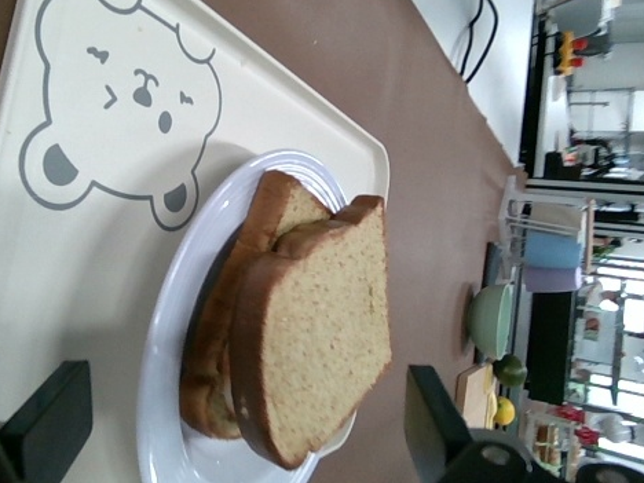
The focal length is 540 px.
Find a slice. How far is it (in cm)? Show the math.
Location: (311, 351)
Edge pixels: (304, 224), (314, 450)
Apparent size = sqrt((314 - 304)^2 + (450 - 224)^2) = 226 px
Actual size: about 11.2 cm
Distance = focal length * actual size / apparent size = 540 * 11.2 / 226 = 26.8 cm
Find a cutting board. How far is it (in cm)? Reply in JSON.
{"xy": [476, 381], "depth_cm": 98.3}
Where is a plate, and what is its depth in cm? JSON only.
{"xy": [194, 474], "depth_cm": 26.3}
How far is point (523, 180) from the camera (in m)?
1.33
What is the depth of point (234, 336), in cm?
23.6
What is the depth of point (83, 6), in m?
0.22
